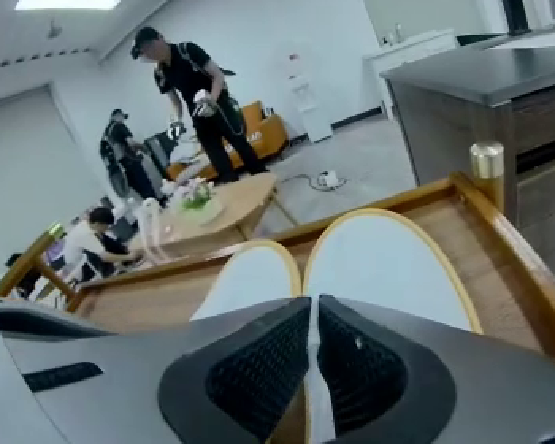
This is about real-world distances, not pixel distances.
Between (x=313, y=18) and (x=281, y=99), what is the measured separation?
111.3cm

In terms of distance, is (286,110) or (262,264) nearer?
(262,264)

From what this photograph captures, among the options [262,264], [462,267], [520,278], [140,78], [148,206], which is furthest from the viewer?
[140,78]

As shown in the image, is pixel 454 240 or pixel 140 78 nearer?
pixel 454 240

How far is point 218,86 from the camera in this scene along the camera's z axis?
154.9cm

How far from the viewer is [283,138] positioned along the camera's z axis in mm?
3102

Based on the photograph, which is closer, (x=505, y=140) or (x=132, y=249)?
(x=505, y=140)

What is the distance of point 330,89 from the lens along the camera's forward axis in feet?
8.85

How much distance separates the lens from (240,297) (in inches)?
7.43

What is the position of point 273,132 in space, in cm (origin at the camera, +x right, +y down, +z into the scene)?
(-6.9, -113.7, 293.6)

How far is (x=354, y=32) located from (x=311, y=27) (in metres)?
0.53

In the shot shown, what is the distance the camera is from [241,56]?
8.845 ft

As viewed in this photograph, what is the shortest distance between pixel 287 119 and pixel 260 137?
603mm

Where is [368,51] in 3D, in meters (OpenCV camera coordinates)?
(1.055, -2.035, 2.293)

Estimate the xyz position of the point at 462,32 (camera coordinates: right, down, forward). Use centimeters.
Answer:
(226.4, -232.2, 187.2)

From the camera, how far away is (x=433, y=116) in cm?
27.4

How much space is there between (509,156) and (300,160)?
97.82 inches

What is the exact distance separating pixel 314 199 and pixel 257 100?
2037mm

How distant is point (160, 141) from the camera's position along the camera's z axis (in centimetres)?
341.1

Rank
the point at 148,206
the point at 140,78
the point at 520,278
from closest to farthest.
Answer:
1. the point at 520,278
2. the point at 148,206
3. the point at 140,78

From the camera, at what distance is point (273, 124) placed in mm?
2981

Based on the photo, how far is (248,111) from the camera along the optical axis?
9.876 ft

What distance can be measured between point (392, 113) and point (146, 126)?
3.74 meters
